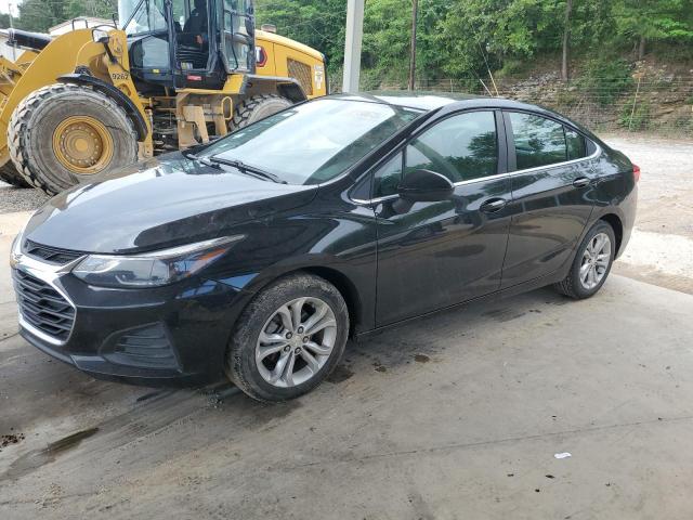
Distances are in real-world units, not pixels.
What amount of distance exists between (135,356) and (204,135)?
6451 millimetres

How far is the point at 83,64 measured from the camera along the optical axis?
25.3 feet

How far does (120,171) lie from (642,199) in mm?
7473

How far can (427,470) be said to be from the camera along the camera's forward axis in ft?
8.50

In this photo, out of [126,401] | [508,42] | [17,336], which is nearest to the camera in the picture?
[126,401]

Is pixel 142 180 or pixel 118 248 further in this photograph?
pixel 142 180

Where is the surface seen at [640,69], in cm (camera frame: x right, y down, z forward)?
(1258, -813, 2486)

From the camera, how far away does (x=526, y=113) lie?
412 cm

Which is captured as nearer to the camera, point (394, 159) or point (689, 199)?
point (394, 159)

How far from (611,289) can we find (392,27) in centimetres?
3378

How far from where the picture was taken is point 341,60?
40906 millimetres

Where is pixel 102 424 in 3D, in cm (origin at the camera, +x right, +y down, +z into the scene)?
(-119, 80, 284)

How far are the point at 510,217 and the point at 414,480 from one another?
1921mm

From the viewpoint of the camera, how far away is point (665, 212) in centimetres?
763

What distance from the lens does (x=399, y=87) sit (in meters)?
36.5

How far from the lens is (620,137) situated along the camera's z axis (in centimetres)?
2053

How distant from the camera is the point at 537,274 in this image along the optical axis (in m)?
4.18

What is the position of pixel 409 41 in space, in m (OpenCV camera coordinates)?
(3.81, -13.12, 34.94)

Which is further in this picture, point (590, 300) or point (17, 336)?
point (590, 300)

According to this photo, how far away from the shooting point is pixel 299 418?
2939 mm

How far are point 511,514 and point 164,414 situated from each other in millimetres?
1715

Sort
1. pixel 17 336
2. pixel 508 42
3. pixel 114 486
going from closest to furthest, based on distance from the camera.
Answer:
pixel 114 486
pixel 17 336
pixel 508 42

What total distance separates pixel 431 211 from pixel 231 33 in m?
6.69
